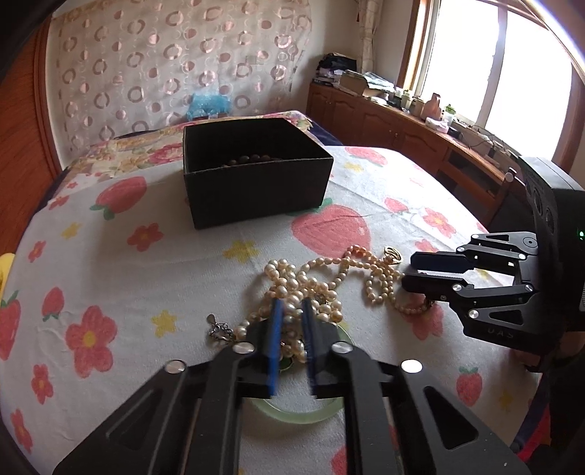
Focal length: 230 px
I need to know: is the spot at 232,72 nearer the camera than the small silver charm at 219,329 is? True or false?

false

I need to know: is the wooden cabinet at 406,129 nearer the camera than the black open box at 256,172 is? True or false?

false

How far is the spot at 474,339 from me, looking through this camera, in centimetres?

about 14.1 centimetres

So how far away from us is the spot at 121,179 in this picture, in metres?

about 0.231 metres

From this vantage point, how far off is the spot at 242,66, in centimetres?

about 144.2 centimetres

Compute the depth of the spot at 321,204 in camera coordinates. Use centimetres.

about 23.3 centimetres

